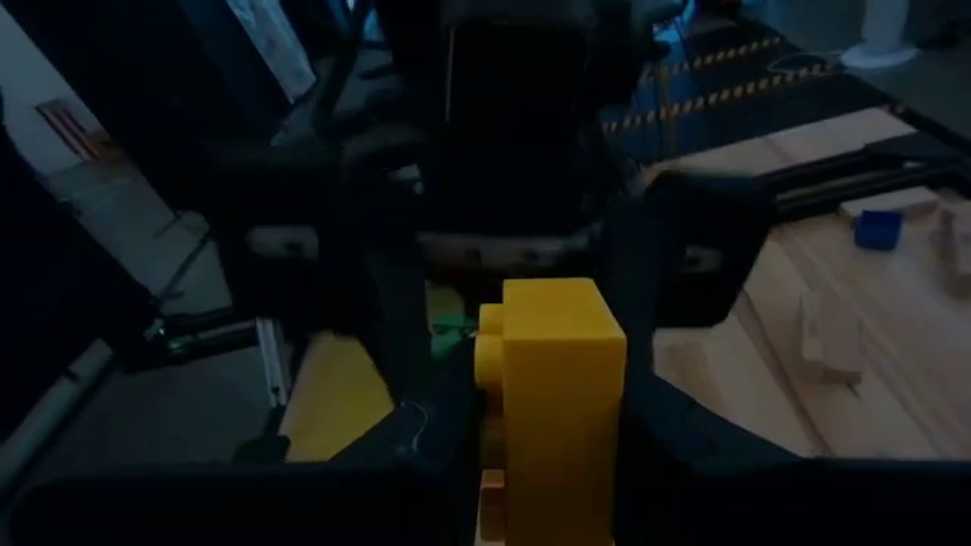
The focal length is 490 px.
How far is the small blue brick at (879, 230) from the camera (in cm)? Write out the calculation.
True size: about 3.6 cm
Edges: (879, 211), (879, 249)
Apparent size = 249 - 211 = 38 px
Distance = focal length * true size / apparent size = 490 * 3.6 / 38 = 46.4 cm
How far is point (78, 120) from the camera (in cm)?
397.9
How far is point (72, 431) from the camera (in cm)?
178.7
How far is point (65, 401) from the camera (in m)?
1.943
